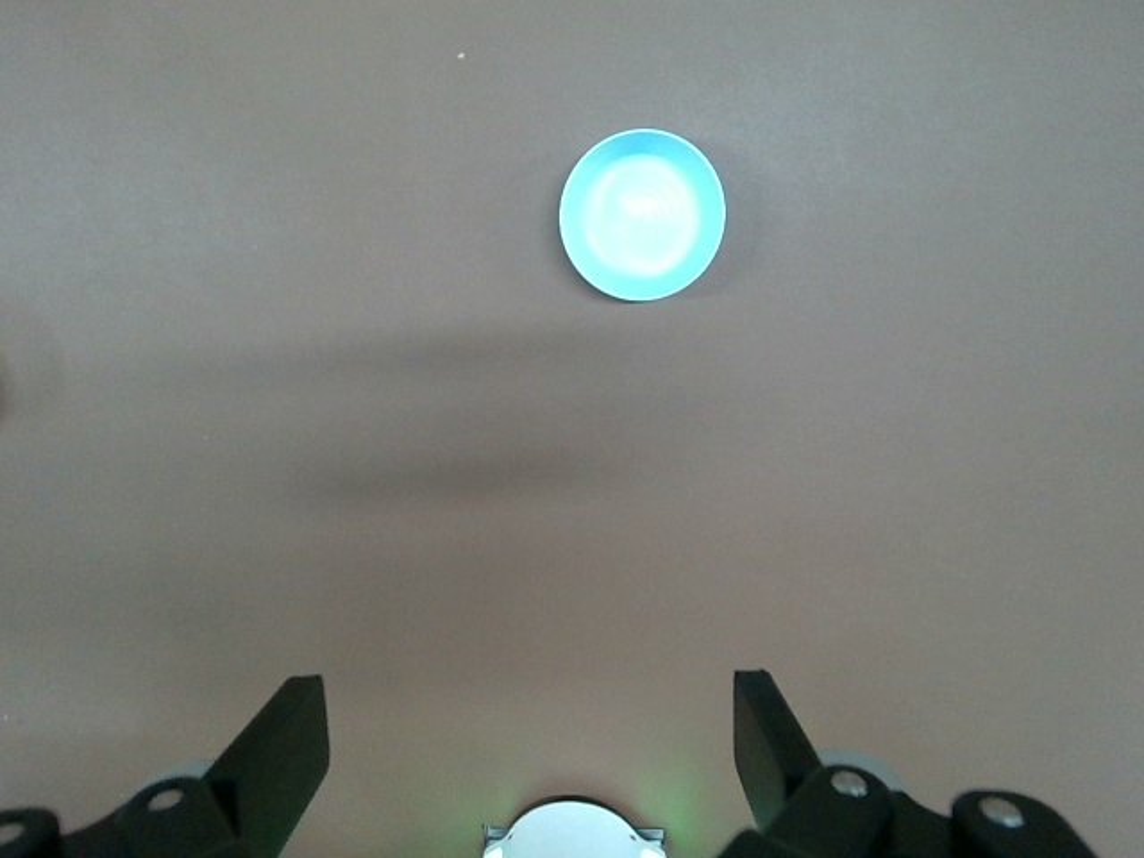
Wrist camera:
Does the blue bowl surpass 61 millimeters in width? Return a boolean.
Answer: true
How far is the blue bowl from me, looking through this camera? Tell me briefly.
Answer: The blue bowl appears at a camera distance of 535 millimeters.
